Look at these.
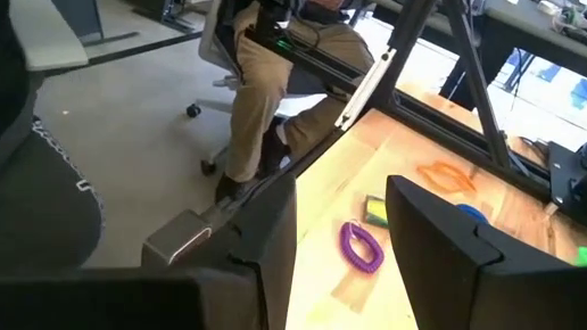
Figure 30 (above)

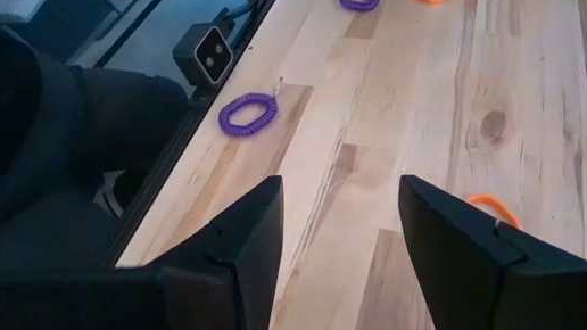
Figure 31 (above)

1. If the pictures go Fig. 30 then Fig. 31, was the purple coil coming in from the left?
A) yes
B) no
B
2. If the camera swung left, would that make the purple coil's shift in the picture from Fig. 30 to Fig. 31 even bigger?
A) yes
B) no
B
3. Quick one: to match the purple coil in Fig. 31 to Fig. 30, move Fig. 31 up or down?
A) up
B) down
B
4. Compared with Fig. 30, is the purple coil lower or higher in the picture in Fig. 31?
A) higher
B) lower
A
